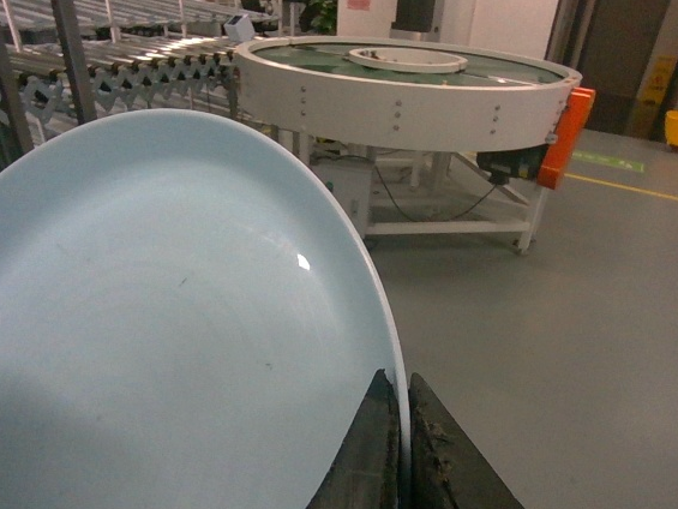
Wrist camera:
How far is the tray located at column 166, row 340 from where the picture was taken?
Looks like 12.8 cm.

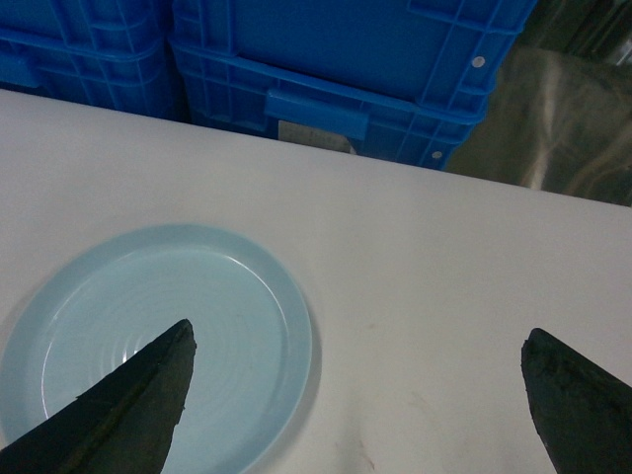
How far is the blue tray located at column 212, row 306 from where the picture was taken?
Looks like 28.2 cm.

